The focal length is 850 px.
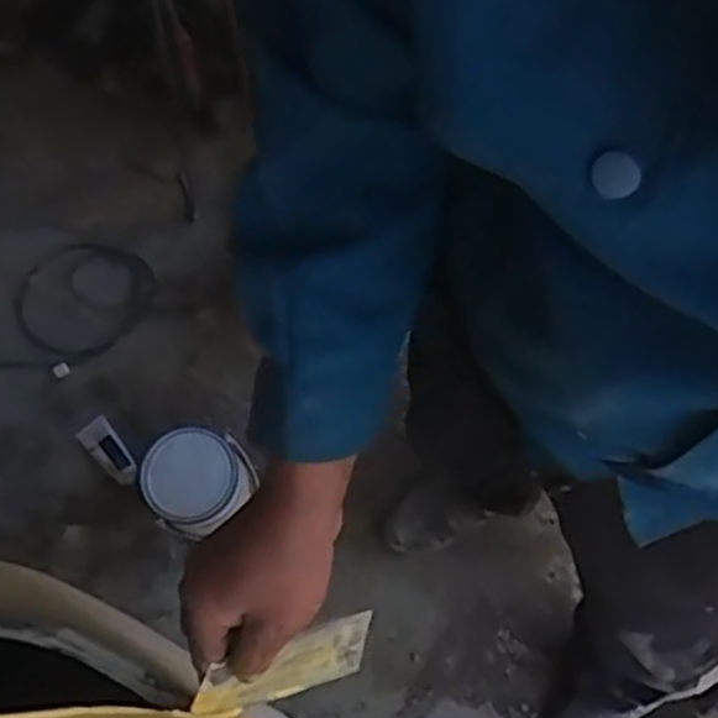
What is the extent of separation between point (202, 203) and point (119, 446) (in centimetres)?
46.2

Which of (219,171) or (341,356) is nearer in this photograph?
(341,356)

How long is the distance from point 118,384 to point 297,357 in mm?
1057

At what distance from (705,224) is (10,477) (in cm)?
140.8

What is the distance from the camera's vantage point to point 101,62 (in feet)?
5.00

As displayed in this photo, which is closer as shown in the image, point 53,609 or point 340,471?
point 340,471

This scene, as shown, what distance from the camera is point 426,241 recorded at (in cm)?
49.0

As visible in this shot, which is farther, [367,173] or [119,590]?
[119,590]

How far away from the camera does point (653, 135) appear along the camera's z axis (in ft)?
0.81

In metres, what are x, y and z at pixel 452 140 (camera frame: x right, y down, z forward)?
(0.030, -0.069, 0.269)

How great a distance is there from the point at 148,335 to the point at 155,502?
0.36 meters

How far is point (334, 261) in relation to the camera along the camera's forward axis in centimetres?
46.8

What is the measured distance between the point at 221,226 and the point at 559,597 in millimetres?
872

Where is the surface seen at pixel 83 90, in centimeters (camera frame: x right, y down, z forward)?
(-50.6, -49.3, 155.3)

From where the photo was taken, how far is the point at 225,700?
571 mm

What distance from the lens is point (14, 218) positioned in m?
1.61

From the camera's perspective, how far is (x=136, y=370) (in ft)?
4.81

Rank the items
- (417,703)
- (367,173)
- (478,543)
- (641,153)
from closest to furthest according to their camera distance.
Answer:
(641,153), (367,173), (417,703), (478,543)

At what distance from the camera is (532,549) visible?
4.593 ft

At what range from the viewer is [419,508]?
53.06 inches

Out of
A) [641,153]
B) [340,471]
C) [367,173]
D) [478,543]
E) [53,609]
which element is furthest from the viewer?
[478,543]

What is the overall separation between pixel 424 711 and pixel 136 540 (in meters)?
0.54

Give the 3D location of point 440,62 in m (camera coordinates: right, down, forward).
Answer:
(0.024, -0.089, 0.253)
